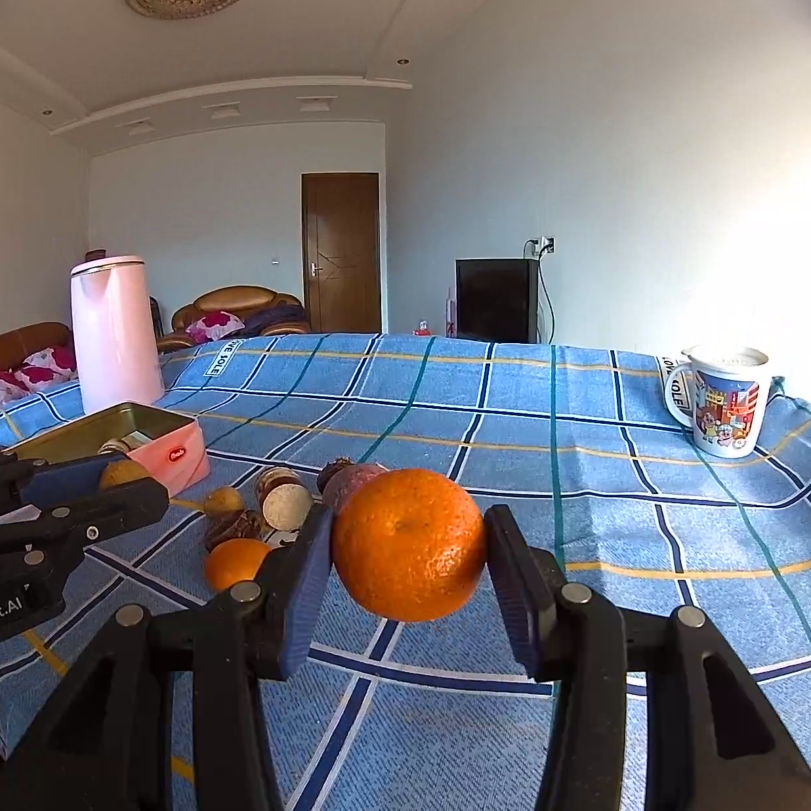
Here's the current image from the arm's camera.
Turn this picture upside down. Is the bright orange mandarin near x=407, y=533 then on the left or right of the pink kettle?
Left

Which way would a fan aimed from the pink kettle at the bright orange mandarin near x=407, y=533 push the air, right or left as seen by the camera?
Right

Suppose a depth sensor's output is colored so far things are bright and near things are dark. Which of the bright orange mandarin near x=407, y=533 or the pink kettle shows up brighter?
The pink kettle

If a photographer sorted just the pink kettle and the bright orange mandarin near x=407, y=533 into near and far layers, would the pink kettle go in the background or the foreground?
The background

